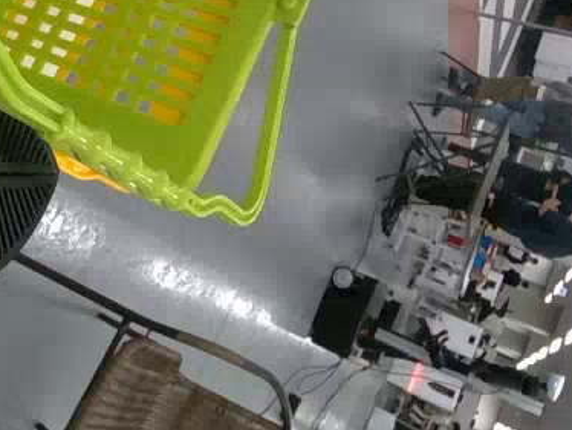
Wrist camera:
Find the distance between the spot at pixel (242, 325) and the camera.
3150 mm
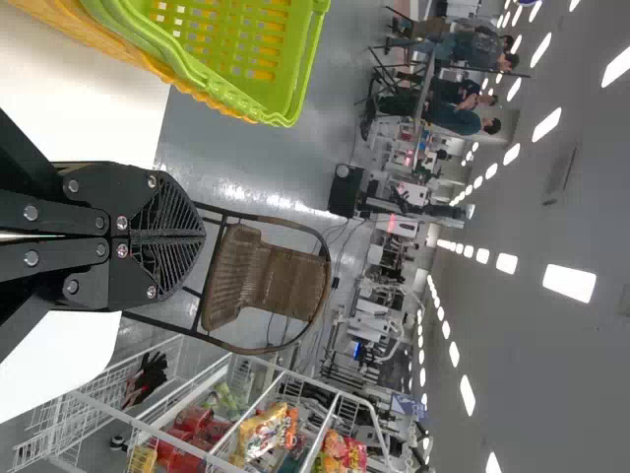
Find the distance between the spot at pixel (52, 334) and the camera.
457 mm
